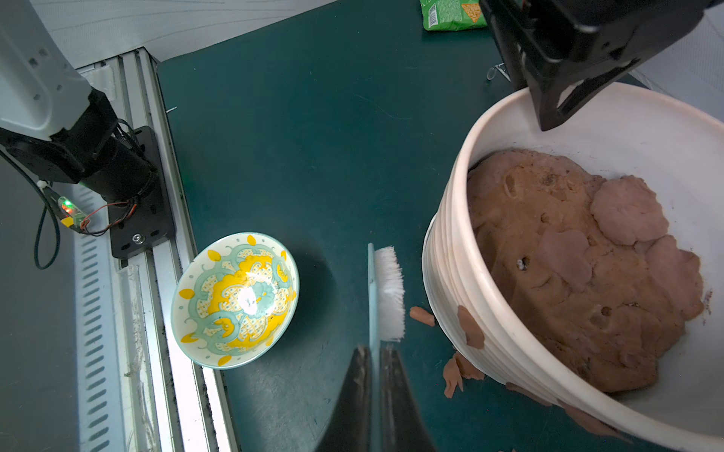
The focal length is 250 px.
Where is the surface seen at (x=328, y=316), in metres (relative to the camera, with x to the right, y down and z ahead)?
(-0.043, 0.101, 0.293)

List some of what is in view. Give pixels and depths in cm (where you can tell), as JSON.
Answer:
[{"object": "yellow dish", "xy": [235, 300], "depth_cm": 28.7}, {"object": "brush", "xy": [387, 293]}]

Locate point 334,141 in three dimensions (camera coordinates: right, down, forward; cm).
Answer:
(-5.0, -11.9, 40.1)

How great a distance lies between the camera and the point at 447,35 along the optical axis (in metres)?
0.51

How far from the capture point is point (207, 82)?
18.29 inches

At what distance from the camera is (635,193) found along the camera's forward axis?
0.20 metres

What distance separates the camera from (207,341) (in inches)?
9.70

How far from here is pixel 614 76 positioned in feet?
0.49

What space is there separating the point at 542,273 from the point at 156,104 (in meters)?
0.59

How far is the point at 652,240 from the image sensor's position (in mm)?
198

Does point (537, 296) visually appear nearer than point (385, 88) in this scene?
Yes

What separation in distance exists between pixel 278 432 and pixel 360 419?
9.96 inches

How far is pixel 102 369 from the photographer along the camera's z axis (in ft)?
0.90

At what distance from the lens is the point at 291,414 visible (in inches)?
10.05

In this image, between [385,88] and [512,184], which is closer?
[512,184]

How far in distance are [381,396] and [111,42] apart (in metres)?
0.71

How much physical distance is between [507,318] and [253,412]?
26.6cm
